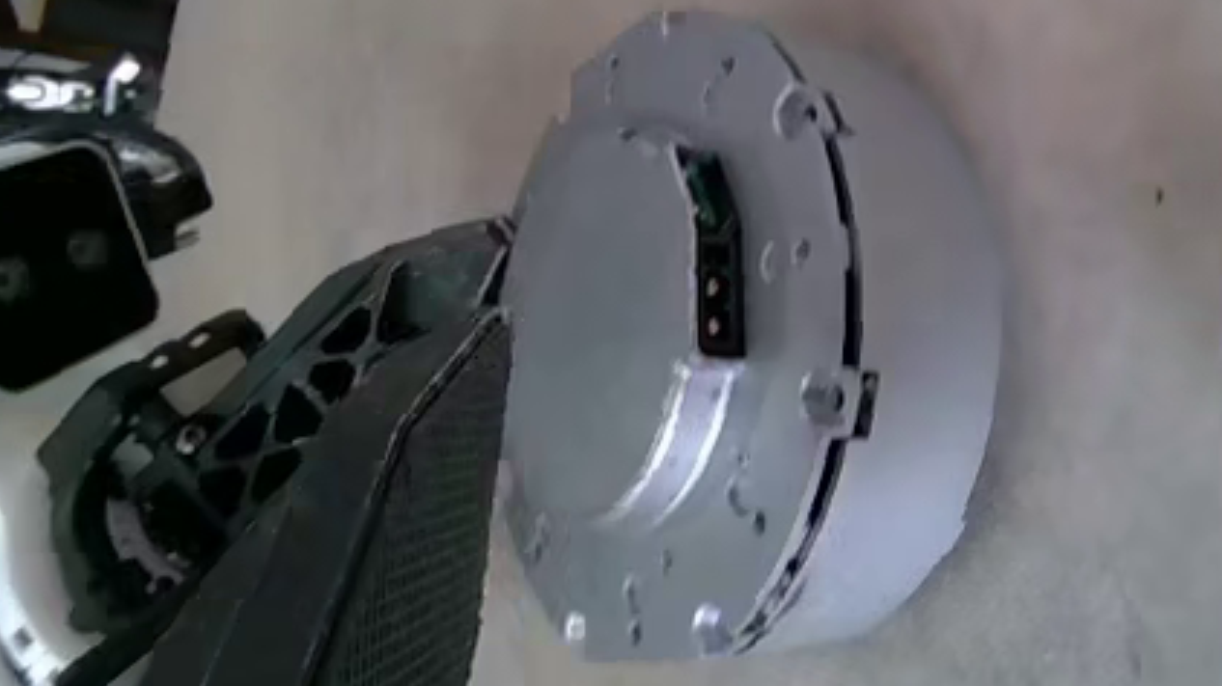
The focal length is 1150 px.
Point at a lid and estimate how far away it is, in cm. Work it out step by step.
Position in the image: (655, 354)
Edge pixels: (752, 21), (752, 649)
Size in the image = 649 − 21 = 628 px
Real size ≈ 8.6 cm
Depth = focal length × real size ÷ size in the image = 1150 × 8.6 ÷ 628 = 15.7 cm
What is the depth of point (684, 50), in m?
0.18
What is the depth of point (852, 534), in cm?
14.7
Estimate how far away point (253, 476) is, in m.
0.20
